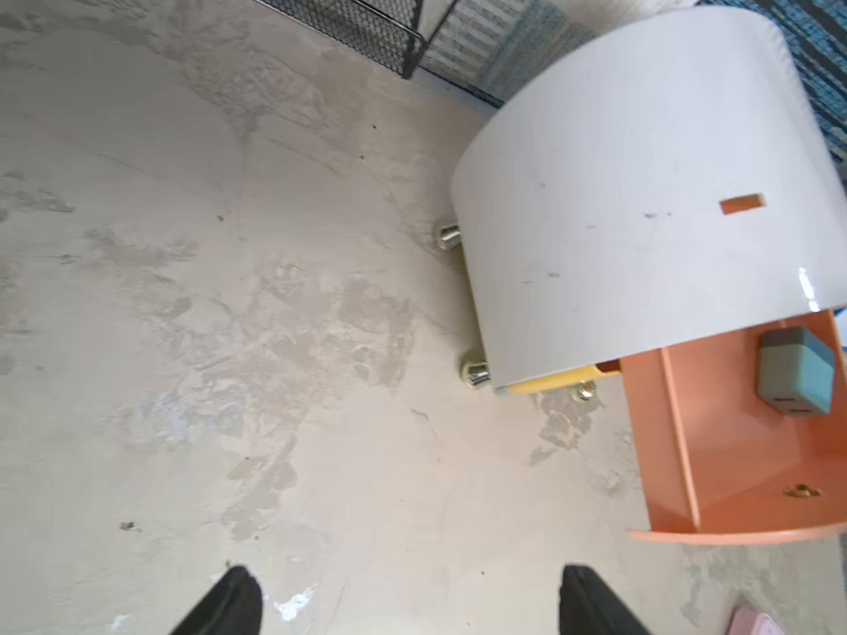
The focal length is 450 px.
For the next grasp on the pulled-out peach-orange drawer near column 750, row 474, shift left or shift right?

right

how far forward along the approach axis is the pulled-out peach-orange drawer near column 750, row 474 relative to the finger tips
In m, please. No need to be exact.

0.15

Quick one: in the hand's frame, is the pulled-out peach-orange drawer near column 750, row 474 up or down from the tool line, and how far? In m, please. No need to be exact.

down: 0.11

